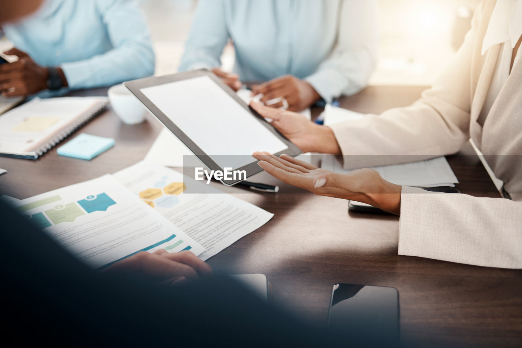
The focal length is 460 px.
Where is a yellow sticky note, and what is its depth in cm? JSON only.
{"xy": [35, 124], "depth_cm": 76.3}
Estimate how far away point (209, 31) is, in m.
1.047
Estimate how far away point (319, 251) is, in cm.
48.4
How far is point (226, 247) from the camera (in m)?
0.490
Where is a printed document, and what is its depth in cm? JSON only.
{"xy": [104, 222], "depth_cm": 51.8}
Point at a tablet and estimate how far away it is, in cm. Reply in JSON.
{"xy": [211, 121], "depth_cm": 58.7}
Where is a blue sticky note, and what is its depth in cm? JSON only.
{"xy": [85, 146], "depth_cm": 69.4}
